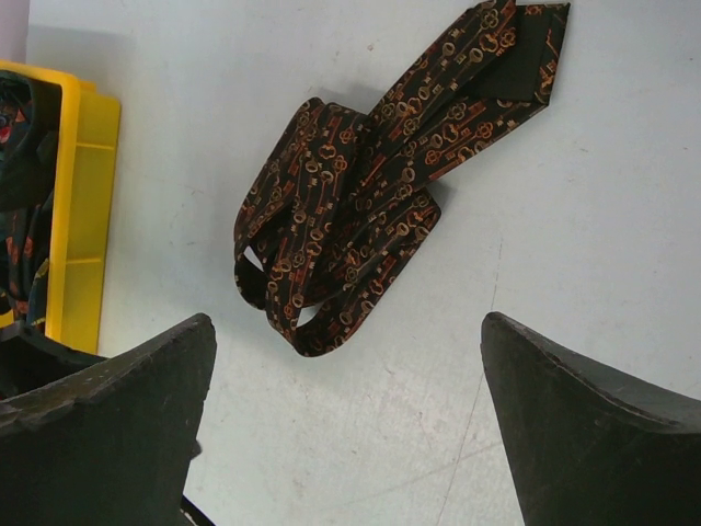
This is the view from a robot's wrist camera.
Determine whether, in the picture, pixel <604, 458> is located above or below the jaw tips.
below
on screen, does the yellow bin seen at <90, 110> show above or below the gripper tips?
above
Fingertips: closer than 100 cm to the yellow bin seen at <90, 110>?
yes
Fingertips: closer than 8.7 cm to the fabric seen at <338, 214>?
no
